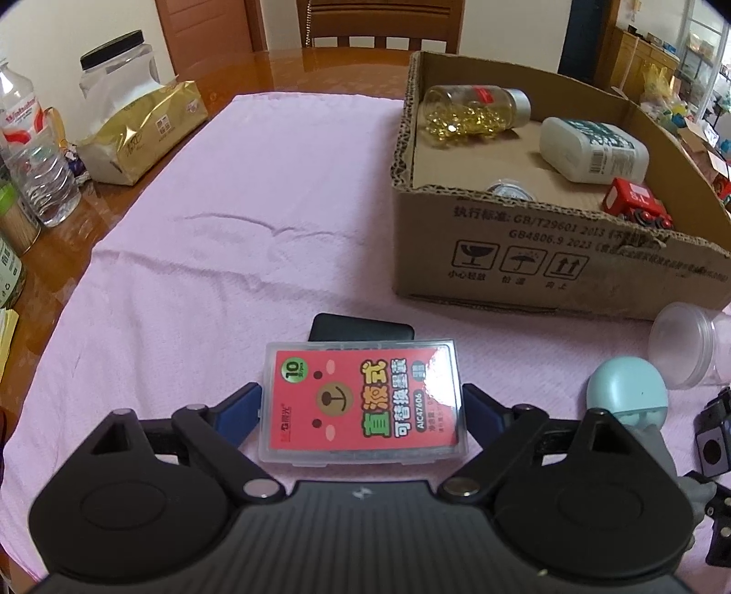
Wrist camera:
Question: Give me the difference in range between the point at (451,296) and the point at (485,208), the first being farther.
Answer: About 0.055 metres

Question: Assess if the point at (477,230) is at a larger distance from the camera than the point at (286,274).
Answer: Nope

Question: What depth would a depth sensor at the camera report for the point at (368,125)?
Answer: About 0.294 metres

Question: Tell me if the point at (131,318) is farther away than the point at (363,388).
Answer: Yep

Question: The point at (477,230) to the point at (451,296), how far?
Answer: About 0.051 metres

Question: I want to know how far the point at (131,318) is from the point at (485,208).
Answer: About 0.215 metres

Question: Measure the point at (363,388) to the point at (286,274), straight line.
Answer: About 0.094 metres

